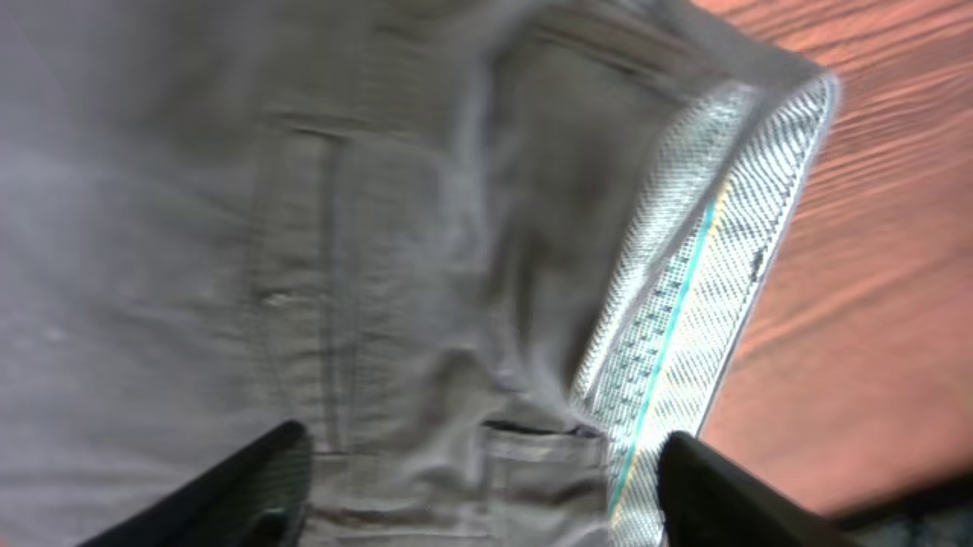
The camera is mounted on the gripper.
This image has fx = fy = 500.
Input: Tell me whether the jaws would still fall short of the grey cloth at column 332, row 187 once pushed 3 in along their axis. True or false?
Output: true
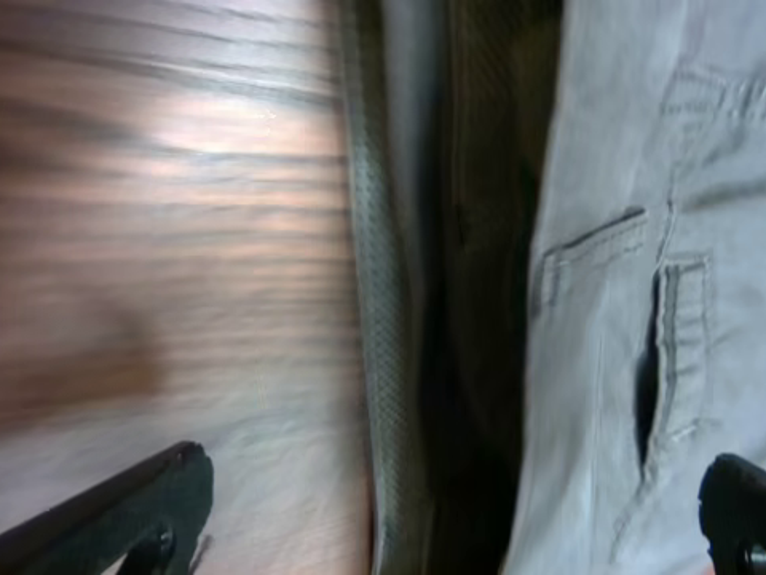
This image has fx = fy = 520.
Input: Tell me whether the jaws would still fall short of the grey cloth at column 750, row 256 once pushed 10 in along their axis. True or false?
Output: false
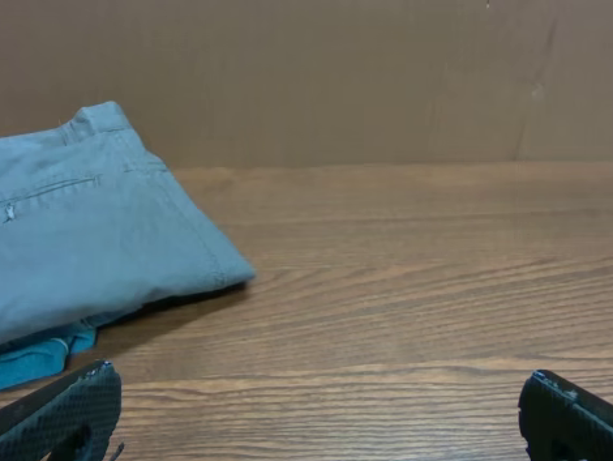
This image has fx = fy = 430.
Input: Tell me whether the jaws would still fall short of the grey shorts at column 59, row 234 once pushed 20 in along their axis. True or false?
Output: false
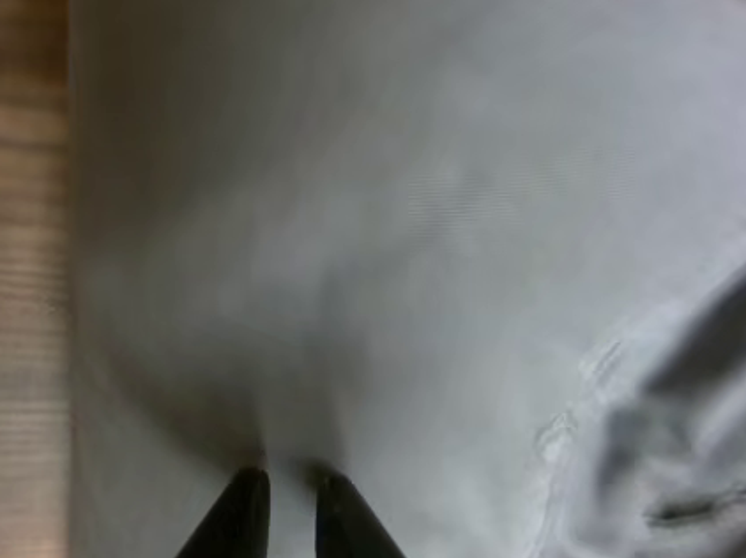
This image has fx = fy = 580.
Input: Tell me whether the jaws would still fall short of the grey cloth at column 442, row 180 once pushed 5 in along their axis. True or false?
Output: false
